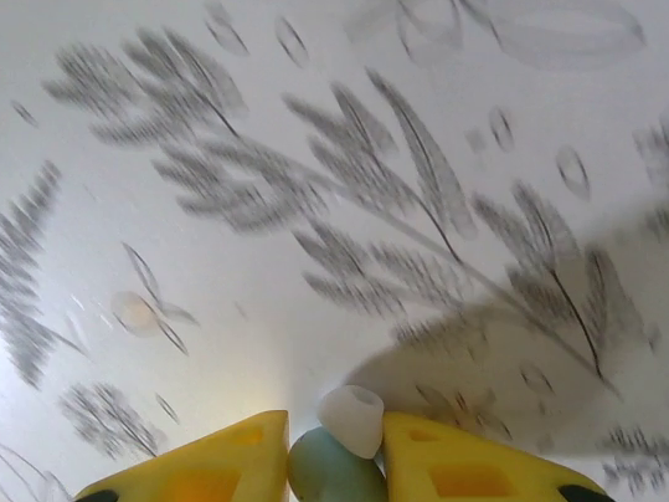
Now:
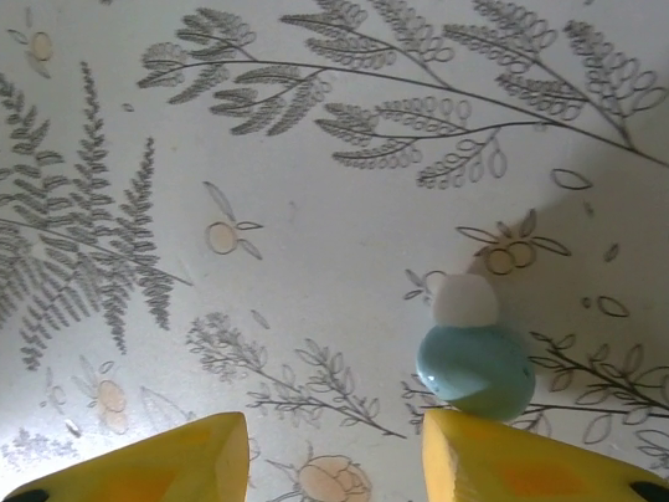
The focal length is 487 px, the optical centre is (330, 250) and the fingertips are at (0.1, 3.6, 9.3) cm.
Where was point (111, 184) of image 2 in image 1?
out of view
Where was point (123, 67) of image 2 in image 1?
[25, 52]
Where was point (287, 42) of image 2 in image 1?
[285, 131]
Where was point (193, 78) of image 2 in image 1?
[136, 117]
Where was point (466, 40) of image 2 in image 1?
[494, 222]
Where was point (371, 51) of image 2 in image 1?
[386, 185]
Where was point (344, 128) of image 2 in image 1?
[326, 252]
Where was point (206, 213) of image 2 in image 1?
[120, 280]
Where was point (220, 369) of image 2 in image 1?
[102, 442]
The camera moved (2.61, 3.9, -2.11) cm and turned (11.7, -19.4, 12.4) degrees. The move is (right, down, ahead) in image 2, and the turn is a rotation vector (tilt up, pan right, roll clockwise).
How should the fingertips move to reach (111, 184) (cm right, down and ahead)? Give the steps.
Match in image 1: out of view, so can't triangulate
Depth ≈ 12.8 cm
Right of the camera = (x − centre x) × depth / focal length = (111 − 330) × 12.8 / 487 = -5.8 cm
Down from the camera = (y − centre y) × depth / focal length = (184 − 250) × 12.8 / 487 = -1.7 cm
From the fingertips = (right, down, depth) − fingertips = (-5.8, -1.7, 12.8) − (0.1, 3.6, 9.3) = (-5.9, -5.3, 3.5) cm
Between the fingers? no
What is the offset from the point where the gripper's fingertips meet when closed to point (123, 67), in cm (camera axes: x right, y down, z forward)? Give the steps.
Match in image 1: (25, 52)
Lens distortion: small
Without the rotation = (25, 52) rotated by (-11.7, 19.4, -12.4) degrees = (210, 220)
Parallax in y = 220 − 67 = 153 px
Pixels from centre = 220 − 250 = -30 px
Depth = (focal length × move down − pixels from centre × move ahead) / parallax = (487 × 3.9 − (-30) × (-2.11)) / 153 = (1899.3 − 63.3) / 153 = 1836 / 153 = 12.0 cm
Right of the camera = (x − centre x) × depth / focal length = (123 − 330) × 12.0 / 487 = -5.1 cm
Down from the camera = (y − centre y) × depth / focal length = (67 − 250) × 12.0 / 487 = -4.5 cm
From the fingertips = (right, down, depth) − fingertips = (-5.1, -4.5, 12.0) − (0.1, 3.6, 9.3) = (-5.2, -8.1, 2.7) cm
Between the fingers? no
